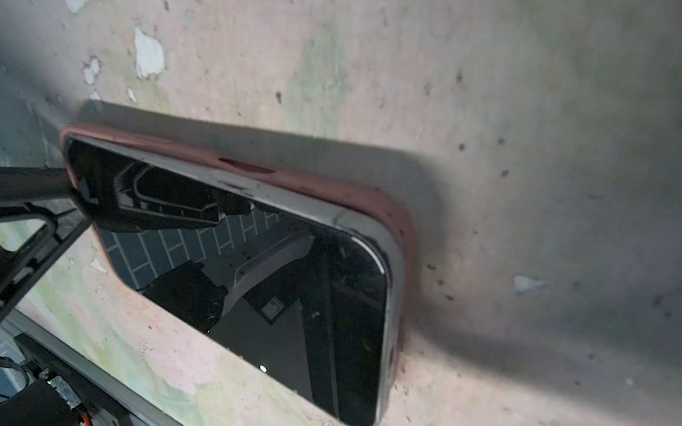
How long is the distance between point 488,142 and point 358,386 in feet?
0.241

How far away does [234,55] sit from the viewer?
0.103 metres

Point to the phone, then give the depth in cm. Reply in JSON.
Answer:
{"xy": [261, 297], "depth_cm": 11.4}

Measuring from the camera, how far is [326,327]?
102 millimetres

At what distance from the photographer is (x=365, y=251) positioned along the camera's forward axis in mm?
82

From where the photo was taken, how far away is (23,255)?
13.4 centimetres

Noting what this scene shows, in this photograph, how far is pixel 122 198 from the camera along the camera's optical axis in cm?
13.1

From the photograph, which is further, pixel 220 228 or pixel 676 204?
pixel 220 228

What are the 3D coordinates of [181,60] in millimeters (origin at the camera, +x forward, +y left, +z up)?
(113, 49, 43)

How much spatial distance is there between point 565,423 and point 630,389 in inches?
0.77

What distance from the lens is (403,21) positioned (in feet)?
0.257

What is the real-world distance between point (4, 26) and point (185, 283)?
0.128m

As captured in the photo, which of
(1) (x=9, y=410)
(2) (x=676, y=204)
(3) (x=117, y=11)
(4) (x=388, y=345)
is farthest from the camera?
(1) (x=9, y=410)

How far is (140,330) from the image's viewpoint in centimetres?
21.3

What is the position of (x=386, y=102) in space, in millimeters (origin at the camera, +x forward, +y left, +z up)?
(86, -11, 23)

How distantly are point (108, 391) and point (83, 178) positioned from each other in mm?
265

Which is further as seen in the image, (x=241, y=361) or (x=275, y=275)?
(x=241, y=361)

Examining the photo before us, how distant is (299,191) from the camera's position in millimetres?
96
